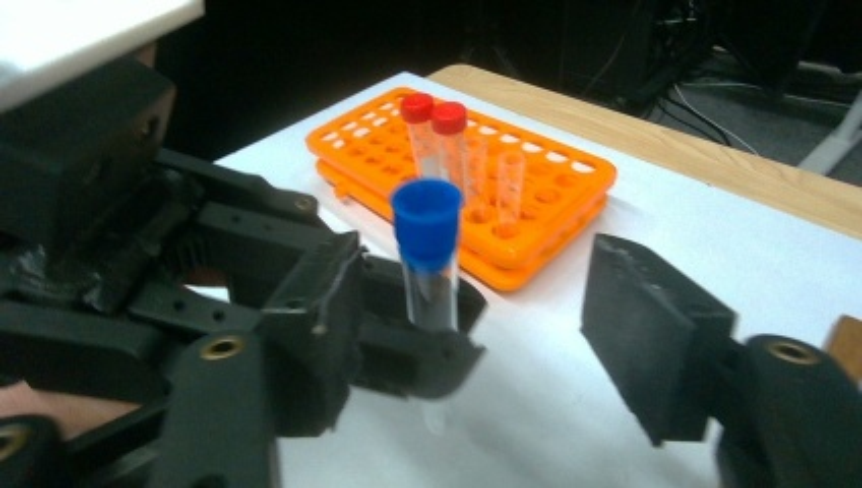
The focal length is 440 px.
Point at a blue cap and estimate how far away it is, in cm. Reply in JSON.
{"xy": [425, 198], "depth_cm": 9.8}
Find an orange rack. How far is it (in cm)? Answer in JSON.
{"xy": [356, 145], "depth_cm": 37.8}
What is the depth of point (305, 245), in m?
0.132
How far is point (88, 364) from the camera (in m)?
0.098
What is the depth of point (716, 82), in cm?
170.2
